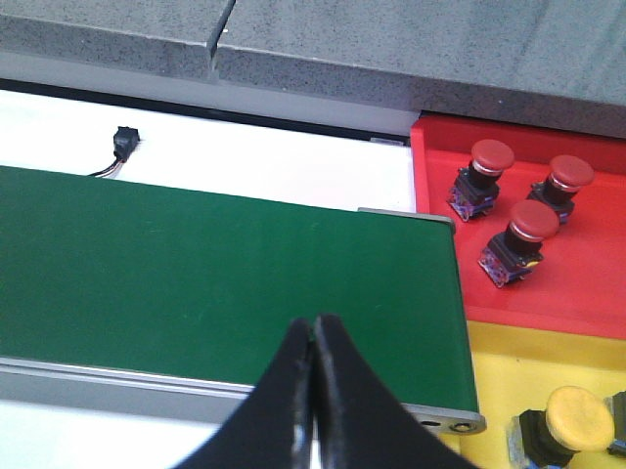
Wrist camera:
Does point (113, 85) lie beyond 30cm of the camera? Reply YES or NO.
YES
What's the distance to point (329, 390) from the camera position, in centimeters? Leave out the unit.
8.2
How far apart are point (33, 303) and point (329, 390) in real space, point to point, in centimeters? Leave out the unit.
27.9
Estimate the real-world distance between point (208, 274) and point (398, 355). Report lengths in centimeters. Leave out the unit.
13.6
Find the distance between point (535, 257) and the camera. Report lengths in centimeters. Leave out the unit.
39.7
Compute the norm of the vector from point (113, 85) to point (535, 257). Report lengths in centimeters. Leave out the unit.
45.5
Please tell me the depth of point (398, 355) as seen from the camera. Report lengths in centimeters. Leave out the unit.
30.3
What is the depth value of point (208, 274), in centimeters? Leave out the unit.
32.7
